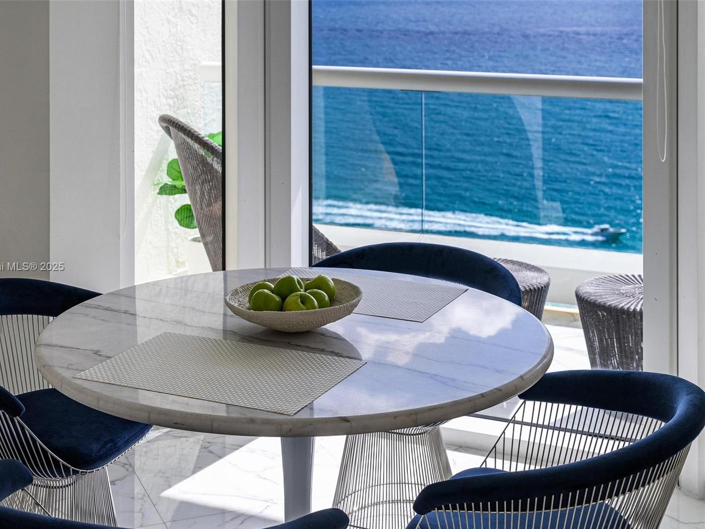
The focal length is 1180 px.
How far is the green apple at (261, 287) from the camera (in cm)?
281.7
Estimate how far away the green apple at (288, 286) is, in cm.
280.3
